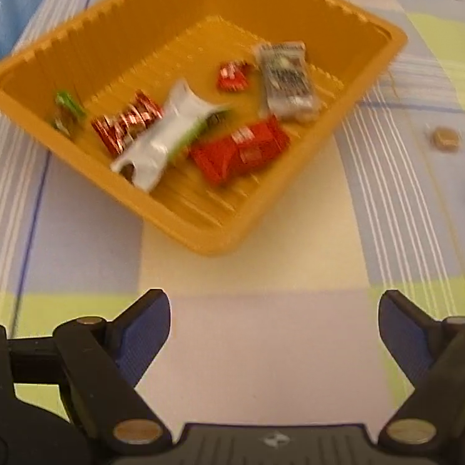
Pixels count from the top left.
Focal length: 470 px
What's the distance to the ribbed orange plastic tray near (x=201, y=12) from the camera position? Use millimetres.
It's roughly 427 millimetres from the lens.
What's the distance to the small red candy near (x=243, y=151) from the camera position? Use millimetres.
It's roughly 312 millimetres from the lens.
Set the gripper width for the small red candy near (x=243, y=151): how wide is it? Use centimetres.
About 2.9 centimetres, judging by the image.
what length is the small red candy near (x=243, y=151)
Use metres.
About 0.063 metres.
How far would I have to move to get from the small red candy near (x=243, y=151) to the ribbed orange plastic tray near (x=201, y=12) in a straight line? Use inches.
Best guess: 7.5 inches.
